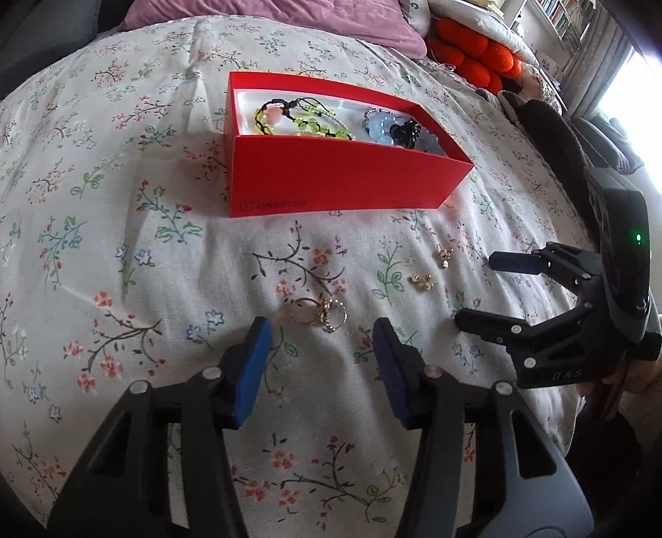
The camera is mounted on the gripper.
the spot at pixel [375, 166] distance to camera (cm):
14
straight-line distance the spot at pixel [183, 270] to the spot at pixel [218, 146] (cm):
10
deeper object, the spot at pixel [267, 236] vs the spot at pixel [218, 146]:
spot at pixel [218, 146]
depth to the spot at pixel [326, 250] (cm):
15
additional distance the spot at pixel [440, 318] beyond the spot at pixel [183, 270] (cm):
4
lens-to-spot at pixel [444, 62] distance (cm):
61
